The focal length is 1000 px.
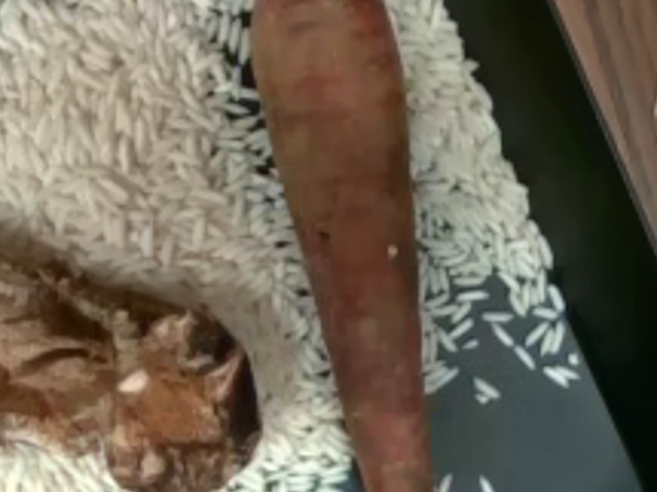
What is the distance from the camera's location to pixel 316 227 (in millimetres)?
185

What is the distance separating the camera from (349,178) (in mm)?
181

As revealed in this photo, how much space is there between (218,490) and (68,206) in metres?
0.07

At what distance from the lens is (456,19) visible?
19.8cm

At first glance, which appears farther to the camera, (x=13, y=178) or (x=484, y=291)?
(x=484, y=291)

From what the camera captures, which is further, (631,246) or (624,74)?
(624,74)

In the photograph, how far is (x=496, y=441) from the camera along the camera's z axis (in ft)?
0.71

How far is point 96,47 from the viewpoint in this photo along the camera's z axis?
0.624 ft

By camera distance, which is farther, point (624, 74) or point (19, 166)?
point (624, 74)

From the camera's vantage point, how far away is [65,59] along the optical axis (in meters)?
0.19

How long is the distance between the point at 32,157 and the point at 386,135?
0.214ft

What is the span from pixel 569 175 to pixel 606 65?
0.03m

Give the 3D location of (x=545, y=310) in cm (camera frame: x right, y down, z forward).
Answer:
(4.7, 1.4, 21.3)

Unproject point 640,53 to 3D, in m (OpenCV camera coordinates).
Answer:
(0.068, -0.042, 0.212)

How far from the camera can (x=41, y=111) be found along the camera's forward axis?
7.41 inches

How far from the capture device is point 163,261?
0.19 m

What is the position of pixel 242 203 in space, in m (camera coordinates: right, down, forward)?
(-0.016, -0.008, 0.199)

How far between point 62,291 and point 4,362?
1.6 centimetres

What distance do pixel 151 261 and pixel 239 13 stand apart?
0.165 feet

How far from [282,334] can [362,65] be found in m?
0.06

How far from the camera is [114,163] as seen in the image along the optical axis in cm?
19.1
